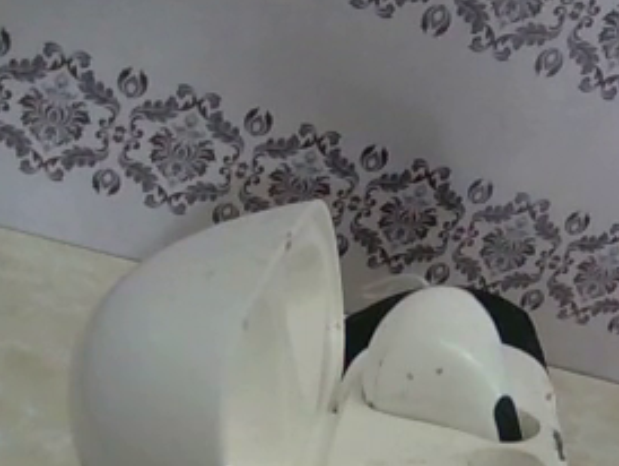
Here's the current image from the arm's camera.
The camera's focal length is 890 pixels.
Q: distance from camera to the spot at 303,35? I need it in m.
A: The depth is 0.413 meters.
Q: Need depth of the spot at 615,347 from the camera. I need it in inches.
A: Depth: 20.6 inches.
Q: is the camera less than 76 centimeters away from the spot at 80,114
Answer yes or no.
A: Yes.
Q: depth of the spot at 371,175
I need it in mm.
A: It's about 455 millimeters away.
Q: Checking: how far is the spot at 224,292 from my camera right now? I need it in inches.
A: It's roughly 2.7 inches from the lens.
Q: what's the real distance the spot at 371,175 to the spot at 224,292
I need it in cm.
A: I'd say 39.1 centimeters.
